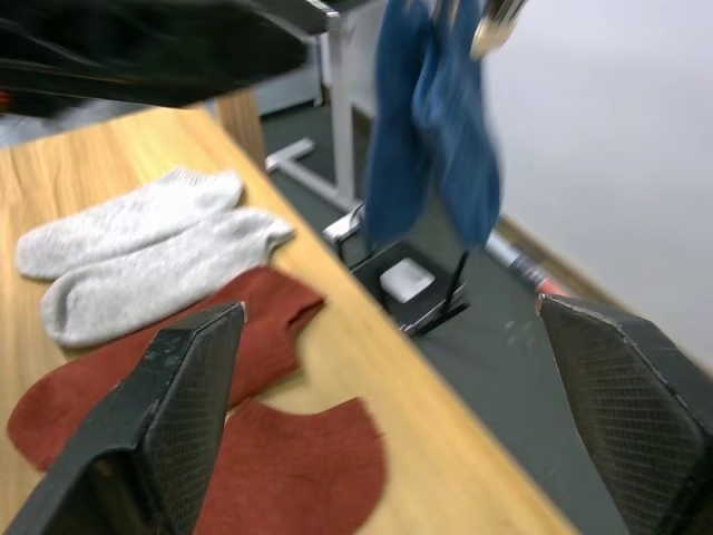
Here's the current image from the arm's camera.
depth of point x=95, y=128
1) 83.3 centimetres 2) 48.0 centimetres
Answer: 2)
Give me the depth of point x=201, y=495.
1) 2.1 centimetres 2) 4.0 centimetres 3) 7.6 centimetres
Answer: 3)
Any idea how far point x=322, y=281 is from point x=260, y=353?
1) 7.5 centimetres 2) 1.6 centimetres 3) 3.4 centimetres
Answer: 1)
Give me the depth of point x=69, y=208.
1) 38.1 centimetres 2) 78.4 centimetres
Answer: 1)
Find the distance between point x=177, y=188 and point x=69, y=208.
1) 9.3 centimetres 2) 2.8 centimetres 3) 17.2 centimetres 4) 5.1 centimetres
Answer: 1)
